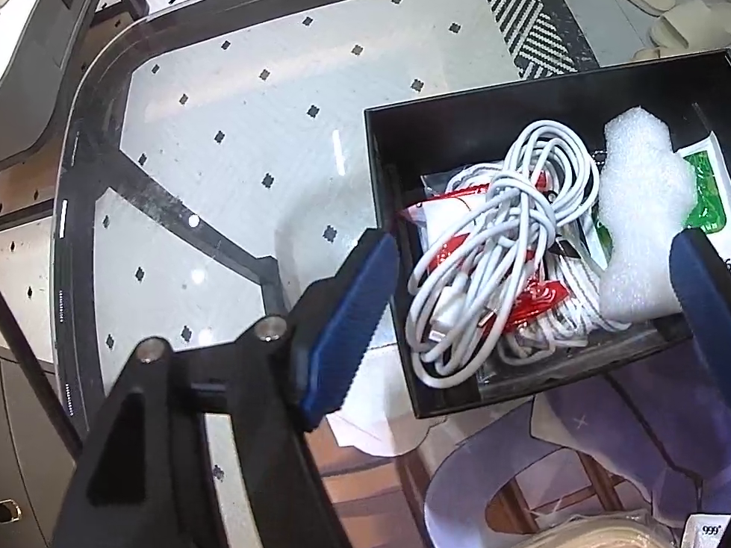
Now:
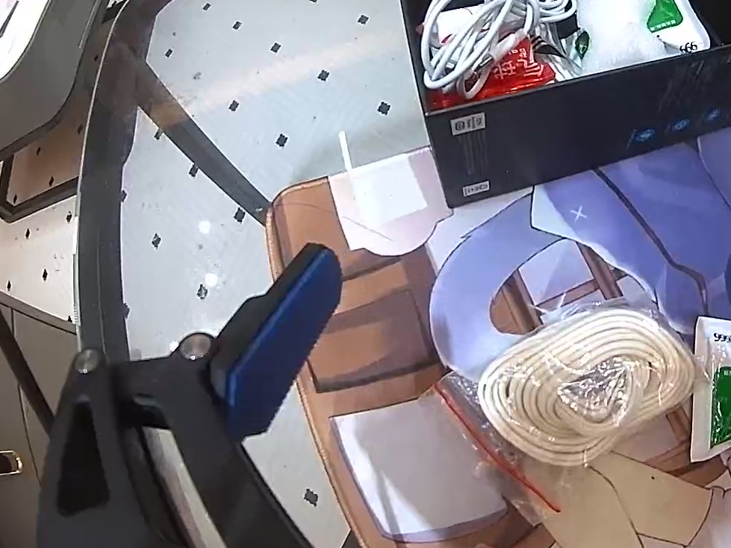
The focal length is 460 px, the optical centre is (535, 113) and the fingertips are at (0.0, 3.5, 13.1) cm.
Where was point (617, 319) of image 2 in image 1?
[611, 533]
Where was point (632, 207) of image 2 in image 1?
[638, 411]
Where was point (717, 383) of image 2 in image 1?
out of view
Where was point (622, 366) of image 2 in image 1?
out of view
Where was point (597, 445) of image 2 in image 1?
out of view
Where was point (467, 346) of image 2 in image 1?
[462, 542]
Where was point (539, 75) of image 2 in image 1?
[550, 301]
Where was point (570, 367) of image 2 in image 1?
out of view
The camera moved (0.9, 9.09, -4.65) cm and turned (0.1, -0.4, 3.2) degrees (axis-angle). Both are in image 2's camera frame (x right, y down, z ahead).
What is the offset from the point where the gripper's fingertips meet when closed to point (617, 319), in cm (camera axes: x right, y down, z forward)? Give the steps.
Same point in image 1: (611, 533)
Lens distortion: too large to triangulate
Depth by eye ≈ 17.7 cm
Right of the camera ≈ 3.5 cm
Down from the camera ≈ 8.7 cm
From the fingertips = (right, down, depth) - fingertips = (3.5, 8.7, 17.7) - (0.0, 3.5, 13.1) = (3.5, 5.2, 4.6) cm
Between the fingers? no
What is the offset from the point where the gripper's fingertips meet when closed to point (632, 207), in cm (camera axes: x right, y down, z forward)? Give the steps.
Same point in image 1: (638, 411)
Lens distortion: too large to triangulate
Depth by eye ≈ 22.5 cm
Right of the camera ≈ 4.9 cm
Down from the camera ≈ 4.8 cm
From the fingertips = (right, down, depth) - fingertips = (4.9, 4.8, 22.5) - (0.0, 3.5, 13.1) = (4.9, 1.3, 9.4) cm
Between the fingers? no
